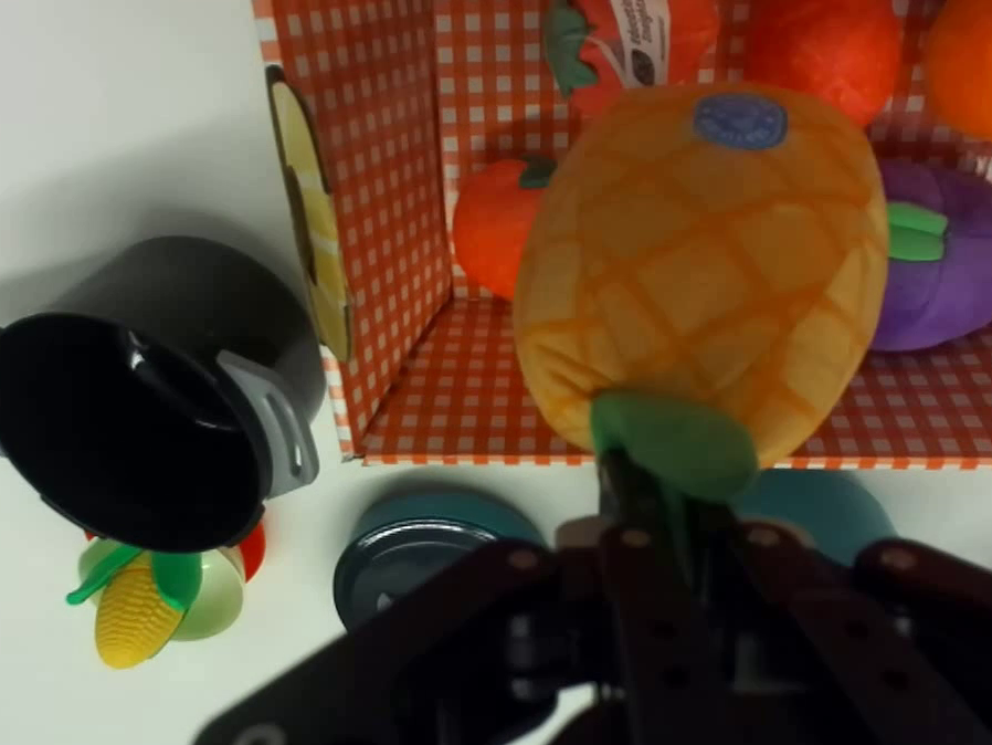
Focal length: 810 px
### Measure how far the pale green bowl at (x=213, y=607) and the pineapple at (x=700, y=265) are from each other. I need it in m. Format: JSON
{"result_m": 0.338}

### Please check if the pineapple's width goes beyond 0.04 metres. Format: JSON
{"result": true}

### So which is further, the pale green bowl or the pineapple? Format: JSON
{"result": "pale green bowl"}

